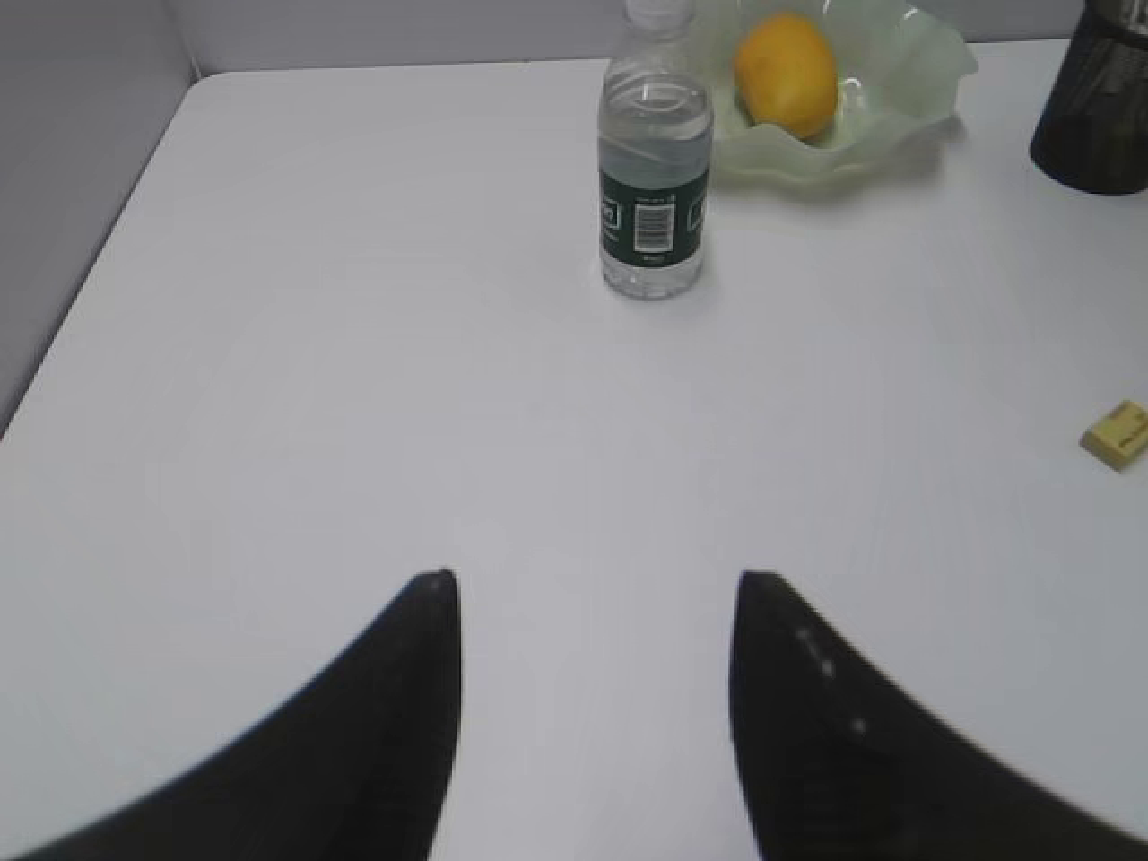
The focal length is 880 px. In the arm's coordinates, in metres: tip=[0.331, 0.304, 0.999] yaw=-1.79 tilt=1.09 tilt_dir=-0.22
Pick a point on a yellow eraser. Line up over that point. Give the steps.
Yellow eraser: at (1118, 438)
Spot straight below the gripper: below the image
Gap right in the image ≈ 0.247 m
Gap up in the image ≈ 0.204 m
Image right, in the arm's axes = (cos(yaw), sin(yaw)) = (cos(-1.79), sin(-1.79)) = (-0.217, -0.976)
Image up, in the arm's axes = (-sin(yaw), cos(yaw)) = (0.976, -0.217)
Move = gap right × image right + gap up × image up = 0.247 × (-0.217, -0.976) + 0.204 × (0.976, -0.217) = (0.146, -0.285) m
Goal = tip + move = (0.331, 0.304) + (0.146, -0.285) = (0.477, 0.019) m
Distance to move = √(0.146² + (-0.285)²) = 0.320 m
Lined up before the move (within 0.02 m)? 0.320 ≥ 0.02, so no
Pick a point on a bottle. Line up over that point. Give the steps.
Bottle: at (655, 112)
Spot straight below the gripper: below the image
Gap right in the image ≈ 0.035 m
Gap up in the image ≈ 0.332 m
Image right, in the arm's axes = (cos(yaw), sin(yaw)) = (cos(-1.79), sin(-1.79)) = (-0.217, -0.976)
Image up, in the arm's axes = (-sin(yaw), cos(yaw)) = (0.976, -0.217)
Move = gap right × image right + gap up × image up = 0.035 × (-0.217, -0.976) + 0.332 × (0.976, -0.217) = (0.316, -0.106) m
Goal = tip + move = (0.331, 0.304) + (0.316, -0.106) = (0.647, 0.198) m
Distance to move = √(0.316² + (-0.106)²) = 0.333 m
Lined up before the move (within 0.02 m)? 0.333 ≥ 0.02, so no
